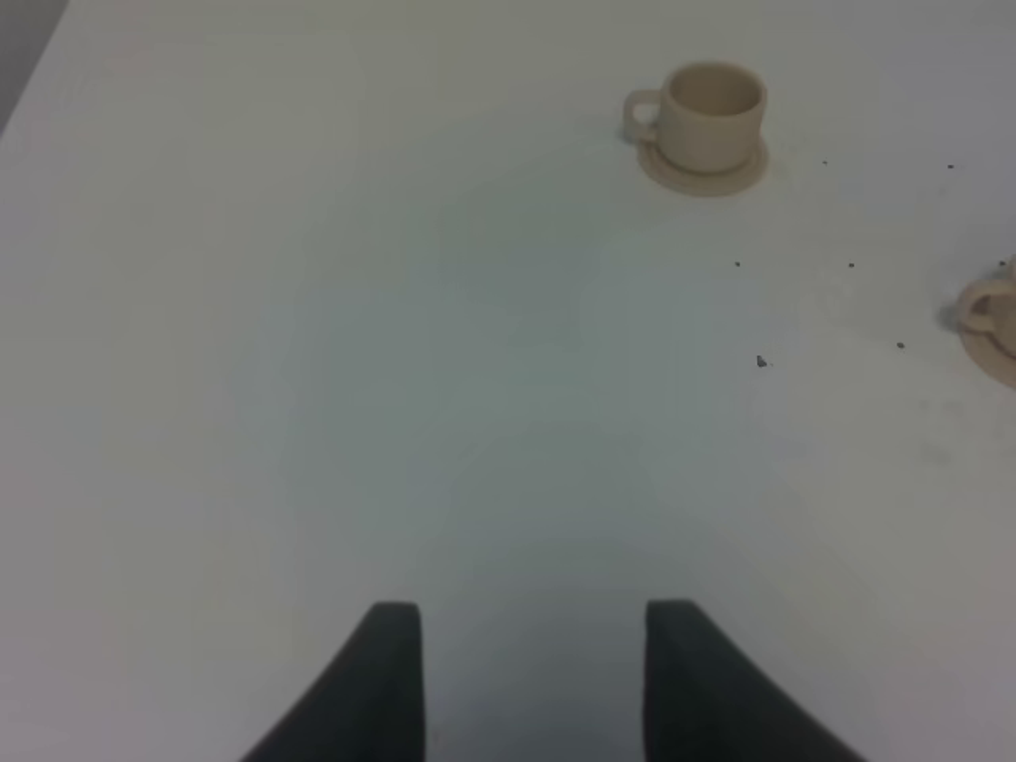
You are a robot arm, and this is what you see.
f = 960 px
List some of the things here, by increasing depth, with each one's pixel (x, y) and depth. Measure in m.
- beige cup: [711, 113]; 0.551 m
- beige saucer: [651, 161]; 0.552 m

